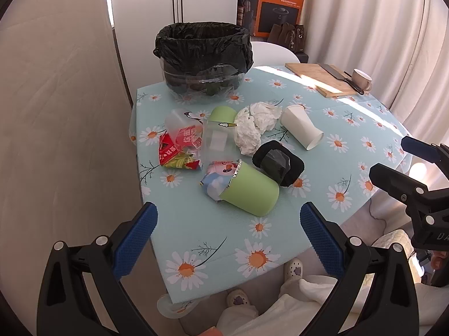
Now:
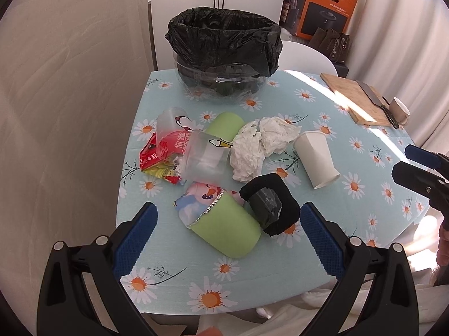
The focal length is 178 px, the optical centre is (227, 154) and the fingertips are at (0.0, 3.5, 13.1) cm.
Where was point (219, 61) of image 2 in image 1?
[207, 65]
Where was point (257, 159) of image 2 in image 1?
[257, 134]
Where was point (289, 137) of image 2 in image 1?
[274, 116]
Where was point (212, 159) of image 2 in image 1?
[219, 144]
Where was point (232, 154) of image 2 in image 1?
[235, 136]
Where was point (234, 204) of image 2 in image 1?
[252, 169]
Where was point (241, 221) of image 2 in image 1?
[261, 179]
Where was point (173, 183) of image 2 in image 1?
[193, 169]
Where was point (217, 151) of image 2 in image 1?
[222, 137]
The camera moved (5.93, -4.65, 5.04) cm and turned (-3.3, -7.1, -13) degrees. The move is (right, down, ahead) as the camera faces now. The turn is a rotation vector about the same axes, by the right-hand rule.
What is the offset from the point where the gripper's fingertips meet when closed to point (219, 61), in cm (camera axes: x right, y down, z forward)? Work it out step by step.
Match in image 1: (207, 65)
Lens distortion: large, but it has little effect on this depth
Without the rotation = (207, 65) rotated by (3.3, 7.1, 13) degrees = (251, 52)
Parallax in x = 251 - 219 = 32 px
Pixels from centre = 251 - 227 = 24 px
Depth = (focal length * move right - pixels from centre * move ahead) / parallax = (178 * 5.93 - 24 * 5.04) / 32 = (1055.54 - 120.96) / 32 = 934.58 / 32 = 29.2 cm
Right of the camera ≈ -1.4 cm
Down from the camera ≈ -16.8 cm
From the fingertips = (right, down, depth) - fingertips = (-1.4, -16.8, 29.2) - (0.0, 3.5, 13.1) = (-1.4, -20.3, 16.1) cm
Is that point where the fingertips would close? no
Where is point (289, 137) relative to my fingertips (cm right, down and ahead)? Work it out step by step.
Match in image 1: (274, 116)
Lens distortion: small
Without the rotation = (274, 116) rotated by (3.3, 7.1, 13) degrees = (308, 118)
Parallax in x = 308 - 289 = 19 px
Pixels from centre = 308 - 227 = 81 px
Depth = (focal length * move right - pixels from centre * move ahead) / parallax = (178 * 5.93 - 81 * 5.04) / 19 = (1055.54 - 408.24) / 19 = 647.3 / 19 = 34.1 cm
Right of the camera ≈ 12.4 cm
Down from the camera ≈ -3.3 cm
From the fingertips = (right, down, depth) - fingertips = (12.4, -3.3, 34.1) - (0.0, 3.5, 13.1) = (12.4, -6.8, 21.0) cm
Is that point where the fingertips would close? no
